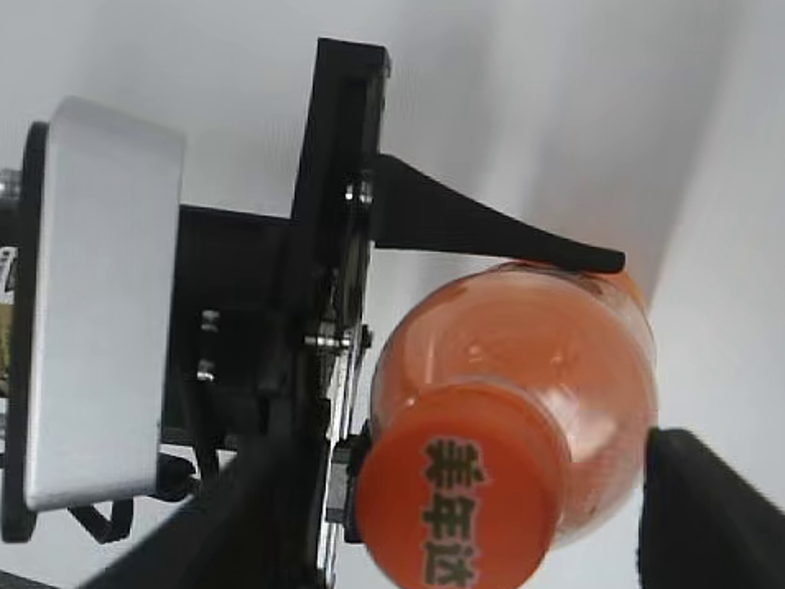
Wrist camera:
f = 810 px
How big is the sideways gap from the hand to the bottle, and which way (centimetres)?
0.7 right
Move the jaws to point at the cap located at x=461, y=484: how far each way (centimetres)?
0.1 left, 0.6 up
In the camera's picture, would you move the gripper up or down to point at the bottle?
up
